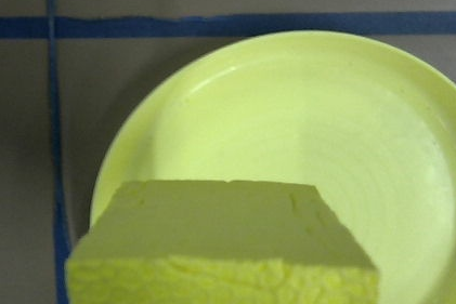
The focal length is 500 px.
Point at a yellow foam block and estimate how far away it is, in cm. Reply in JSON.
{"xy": [209, 285], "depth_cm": 10.1}
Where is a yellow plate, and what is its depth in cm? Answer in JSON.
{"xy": [341, 114], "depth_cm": 24.5}
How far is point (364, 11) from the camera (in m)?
0.24
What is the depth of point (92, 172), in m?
0.26
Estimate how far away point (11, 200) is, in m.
0.27
